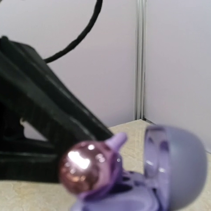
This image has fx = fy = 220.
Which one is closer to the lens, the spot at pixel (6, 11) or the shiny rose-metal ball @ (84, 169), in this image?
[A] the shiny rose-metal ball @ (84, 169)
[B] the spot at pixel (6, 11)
[A]

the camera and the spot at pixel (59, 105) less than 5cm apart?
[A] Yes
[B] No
[B]

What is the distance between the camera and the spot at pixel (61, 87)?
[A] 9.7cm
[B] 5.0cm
[A]

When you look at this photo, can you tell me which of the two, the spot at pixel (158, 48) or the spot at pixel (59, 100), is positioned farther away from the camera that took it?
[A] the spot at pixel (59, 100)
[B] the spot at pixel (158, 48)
[B]

